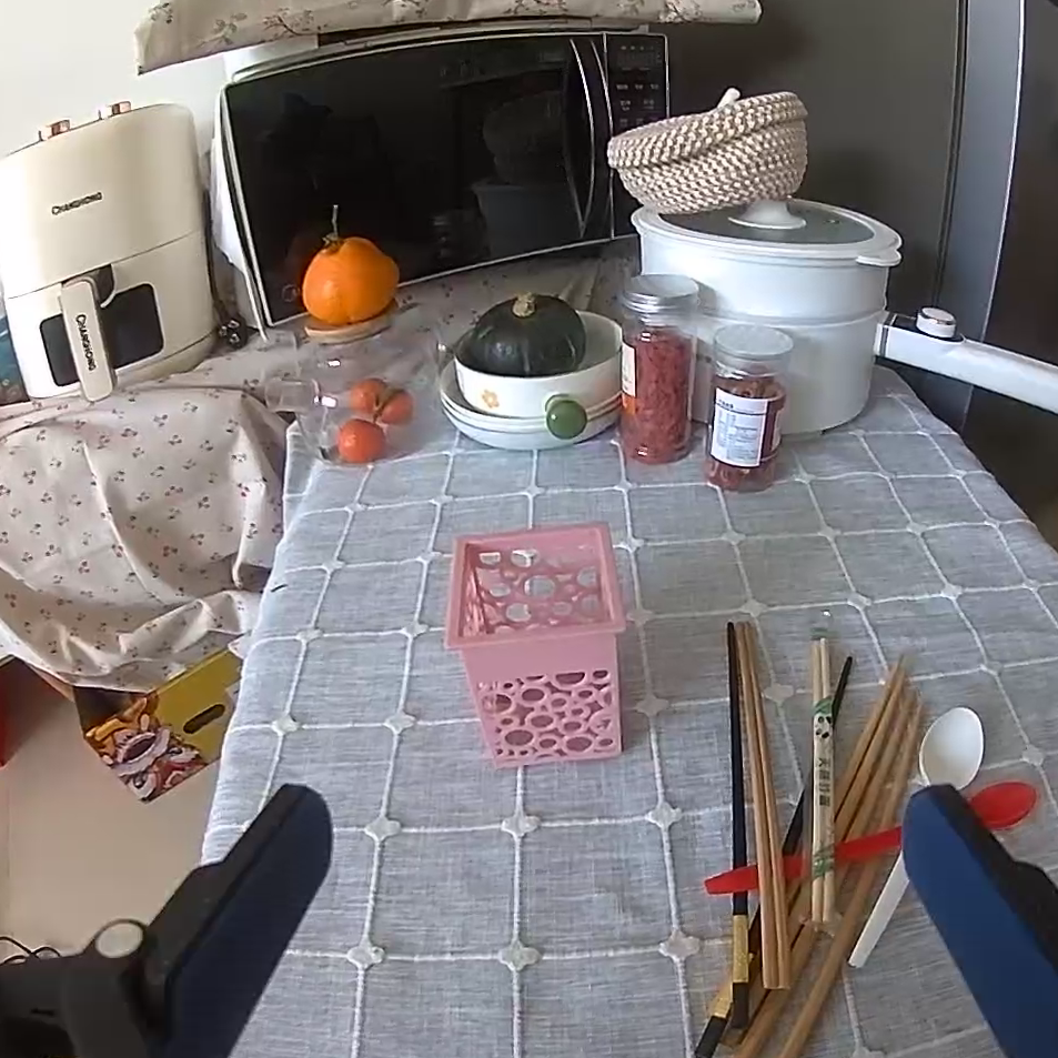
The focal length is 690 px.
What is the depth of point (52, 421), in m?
0.481
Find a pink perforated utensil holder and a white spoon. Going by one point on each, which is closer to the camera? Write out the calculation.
Pink perforated utensil holder: pixel (535, 635), depth ≈ 28.1 cm
White spoon: pixel (949, 755), depth ≈ 32.6 cm
Comparison: 28.1 < 32.6
Closer to the camera: pink perforated utensil holder
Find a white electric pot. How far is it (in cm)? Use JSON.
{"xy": [807, 269], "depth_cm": 44.8}
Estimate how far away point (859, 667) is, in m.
0.388
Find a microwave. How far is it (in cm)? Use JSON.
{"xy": [455, 149], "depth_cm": 52.5}
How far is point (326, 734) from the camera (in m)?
0.363
